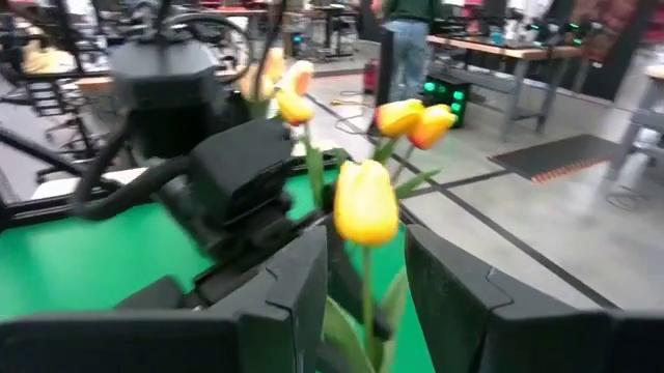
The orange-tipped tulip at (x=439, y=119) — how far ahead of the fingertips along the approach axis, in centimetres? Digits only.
21.3

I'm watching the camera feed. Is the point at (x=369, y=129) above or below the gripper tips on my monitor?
above

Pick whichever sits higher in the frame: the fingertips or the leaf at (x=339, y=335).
the fingertips

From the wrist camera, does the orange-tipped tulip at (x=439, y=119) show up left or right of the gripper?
right

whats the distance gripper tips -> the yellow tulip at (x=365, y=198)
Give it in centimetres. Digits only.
7.5

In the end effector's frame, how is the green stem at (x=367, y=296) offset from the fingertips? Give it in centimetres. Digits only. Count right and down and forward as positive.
[1.2, 7.8, 6.9]

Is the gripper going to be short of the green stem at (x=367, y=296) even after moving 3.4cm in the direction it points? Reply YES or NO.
YES

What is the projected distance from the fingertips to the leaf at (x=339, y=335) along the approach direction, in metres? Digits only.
0.043

